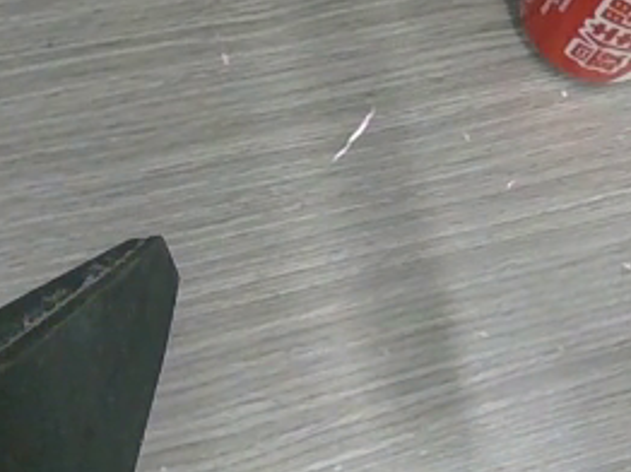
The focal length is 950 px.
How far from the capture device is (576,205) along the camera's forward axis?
34.9cm

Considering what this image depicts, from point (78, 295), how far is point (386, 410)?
0.229m

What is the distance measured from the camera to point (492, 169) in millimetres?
350

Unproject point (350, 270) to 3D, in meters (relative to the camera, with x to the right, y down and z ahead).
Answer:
(0.013, 0.012, 0.345)

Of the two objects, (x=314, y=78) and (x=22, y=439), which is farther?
(x=314, y=78)

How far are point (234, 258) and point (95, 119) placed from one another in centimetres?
7.2

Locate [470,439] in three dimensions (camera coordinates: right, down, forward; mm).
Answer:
(55, 72, 337)

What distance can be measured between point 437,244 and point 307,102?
7.2 centimetres

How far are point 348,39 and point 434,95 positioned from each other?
39 millimetres

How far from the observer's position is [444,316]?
0.343m

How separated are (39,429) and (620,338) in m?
0.273

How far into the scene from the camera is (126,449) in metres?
0.138

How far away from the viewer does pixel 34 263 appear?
13.57 inches

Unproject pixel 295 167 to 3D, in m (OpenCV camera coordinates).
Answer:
(-0.007, -0.025, 0.350)

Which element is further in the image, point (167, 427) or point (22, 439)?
point (167, 427)

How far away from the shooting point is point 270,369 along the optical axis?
13.38 inches

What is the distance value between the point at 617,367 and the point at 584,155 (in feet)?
0.264

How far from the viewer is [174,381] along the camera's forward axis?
339 mm

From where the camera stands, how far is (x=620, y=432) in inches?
13.26

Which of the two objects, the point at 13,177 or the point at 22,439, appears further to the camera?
the point at 13,177

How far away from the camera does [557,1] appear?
30.8cm
